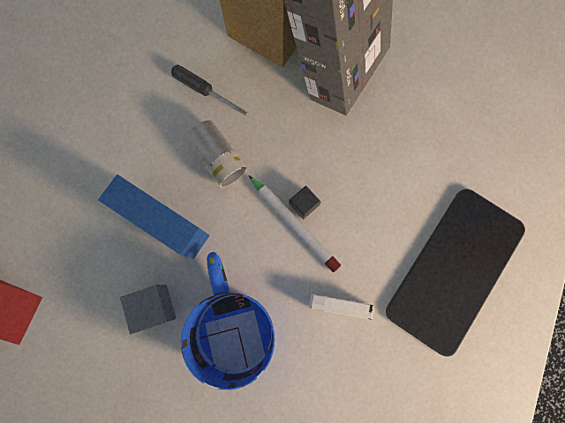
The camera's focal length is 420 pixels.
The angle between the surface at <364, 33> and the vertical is 14°.
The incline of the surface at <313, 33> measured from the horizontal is 90°.
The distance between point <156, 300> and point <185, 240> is 64 millimeters.
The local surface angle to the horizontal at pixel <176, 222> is 0°.
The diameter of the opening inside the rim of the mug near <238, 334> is 75 millimeters.
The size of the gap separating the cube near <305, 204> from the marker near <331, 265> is 4 millimeters.
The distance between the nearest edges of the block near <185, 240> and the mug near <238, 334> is 17 millimeters.
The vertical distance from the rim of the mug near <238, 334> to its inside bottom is 60 millimeters.
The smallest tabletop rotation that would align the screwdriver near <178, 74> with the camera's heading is 59°.
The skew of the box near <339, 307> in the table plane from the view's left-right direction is 10°.
